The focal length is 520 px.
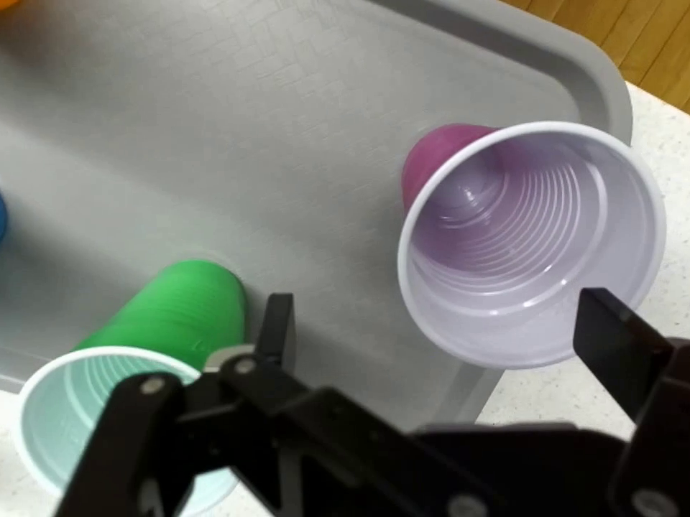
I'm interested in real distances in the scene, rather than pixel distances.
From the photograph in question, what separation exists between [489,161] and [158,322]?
0.625ft

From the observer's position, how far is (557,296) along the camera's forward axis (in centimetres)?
21.5

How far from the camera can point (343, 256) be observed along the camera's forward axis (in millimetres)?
311

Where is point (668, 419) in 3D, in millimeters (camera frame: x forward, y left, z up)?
(86, -52, -26)

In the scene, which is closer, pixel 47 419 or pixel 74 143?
pixel 47 419

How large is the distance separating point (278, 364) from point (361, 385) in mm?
240

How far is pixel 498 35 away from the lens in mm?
256

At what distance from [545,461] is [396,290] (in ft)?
0.772

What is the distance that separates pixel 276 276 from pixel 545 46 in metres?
0.189

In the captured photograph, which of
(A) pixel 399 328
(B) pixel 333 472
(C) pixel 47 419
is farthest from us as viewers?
(A) pixel 399 328

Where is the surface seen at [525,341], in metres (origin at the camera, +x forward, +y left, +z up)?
(0.204, -0.069, -0.032)

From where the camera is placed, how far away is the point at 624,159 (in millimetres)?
170

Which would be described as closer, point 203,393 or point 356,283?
point 203,393

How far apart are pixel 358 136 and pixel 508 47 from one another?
0.087 m

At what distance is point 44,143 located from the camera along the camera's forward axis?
11.01 inches

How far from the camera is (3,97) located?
270mm

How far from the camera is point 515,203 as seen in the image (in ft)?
0.913

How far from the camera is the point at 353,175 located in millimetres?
292

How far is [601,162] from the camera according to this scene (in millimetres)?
192

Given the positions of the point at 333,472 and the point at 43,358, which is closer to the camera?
the point at 333,472

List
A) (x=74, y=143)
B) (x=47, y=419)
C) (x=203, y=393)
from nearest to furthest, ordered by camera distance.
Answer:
(x=203, y=393) < (x=47, y=419) < (x=74, y=143)

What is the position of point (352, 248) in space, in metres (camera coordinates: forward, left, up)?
(0.309, -0.004, 0.006)

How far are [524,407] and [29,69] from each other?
0.361 m
